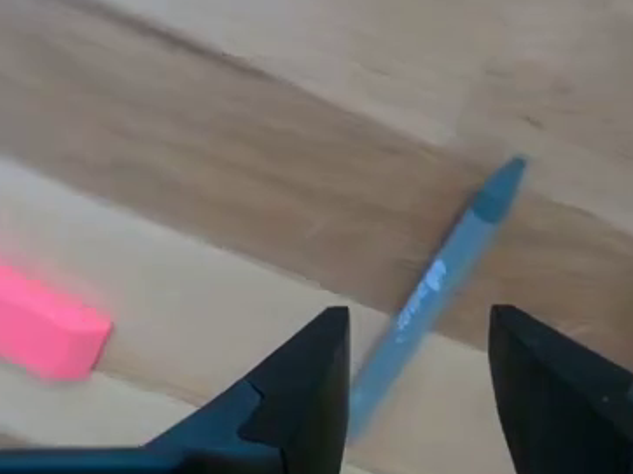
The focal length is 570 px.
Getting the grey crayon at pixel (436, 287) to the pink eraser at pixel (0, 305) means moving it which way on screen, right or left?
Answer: left
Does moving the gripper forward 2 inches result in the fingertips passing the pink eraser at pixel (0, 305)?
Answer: yes
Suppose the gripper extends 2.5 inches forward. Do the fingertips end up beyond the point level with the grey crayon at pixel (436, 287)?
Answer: yes
